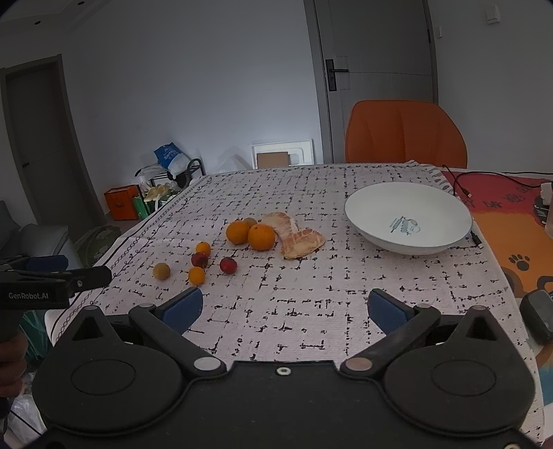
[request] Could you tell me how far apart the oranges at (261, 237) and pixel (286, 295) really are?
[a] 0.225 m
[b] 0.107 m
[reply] [b]
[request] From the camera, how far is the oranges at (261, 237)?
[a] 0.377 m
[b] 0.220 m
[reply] [a]
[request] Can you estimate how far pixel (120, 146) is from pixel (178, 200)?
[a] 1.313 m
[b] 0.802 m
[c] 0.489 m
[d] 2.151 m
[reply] [d]
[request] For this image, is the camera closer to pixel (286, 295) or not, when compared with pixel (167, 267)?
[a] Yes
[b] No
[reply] [a]
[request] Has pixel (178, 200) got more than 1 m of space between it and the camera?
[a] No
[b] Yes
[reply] [a]
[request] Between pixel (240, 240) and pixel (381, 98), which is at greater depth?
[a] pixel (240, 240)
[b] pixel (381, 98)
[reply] [b]
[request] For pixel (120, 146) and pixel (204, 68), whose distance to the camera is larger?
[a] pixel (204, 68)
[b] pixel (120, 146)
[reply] [b]
